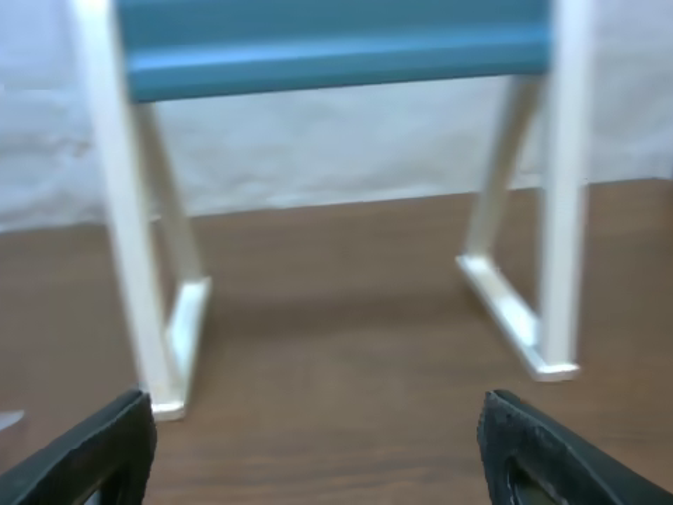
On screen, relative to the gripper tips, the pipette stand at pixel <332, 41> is higher.
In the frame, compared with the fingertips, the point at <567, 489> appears lower.
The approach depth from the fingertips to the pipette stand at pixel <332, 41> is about 23.3 cm.
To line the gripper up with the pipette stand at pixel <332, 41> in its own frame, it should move 0.6 cm to the right and 5.7 cm up.
